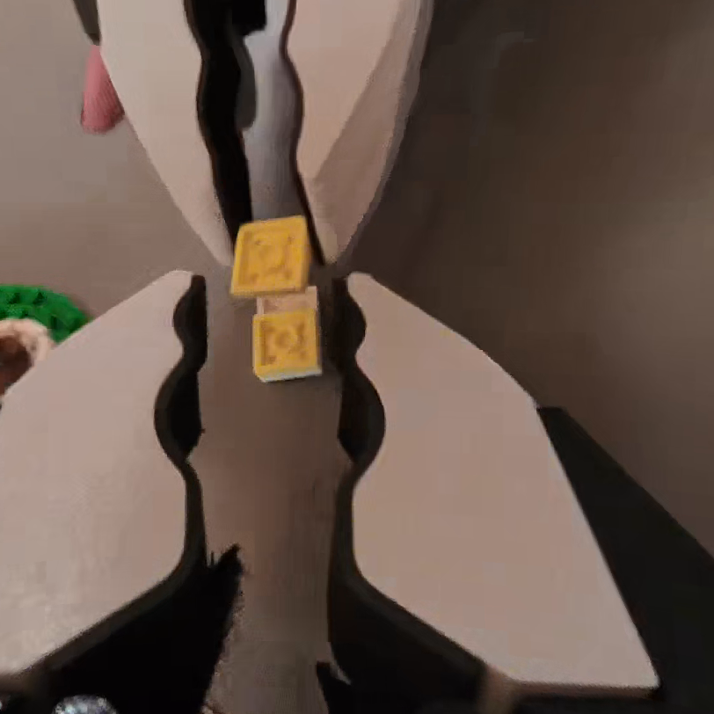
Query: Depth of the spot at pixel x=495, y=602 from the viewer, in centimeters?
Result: Approximately 7.3 centimeters
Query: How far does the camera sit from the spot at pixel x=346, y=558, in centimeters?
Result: Approximately 7.5 centimeters
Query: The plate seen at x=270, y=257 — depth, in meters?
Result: Approximately 0.142 meters
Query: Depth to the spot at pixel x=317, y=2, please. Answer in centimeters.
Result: Approximately 12.9 centimeters
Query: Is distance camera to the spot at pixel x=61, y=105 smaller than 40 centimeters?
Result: Yes
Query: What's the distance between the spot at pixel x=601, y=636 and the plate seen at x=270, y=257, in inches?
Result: Approximately 3.7 inches
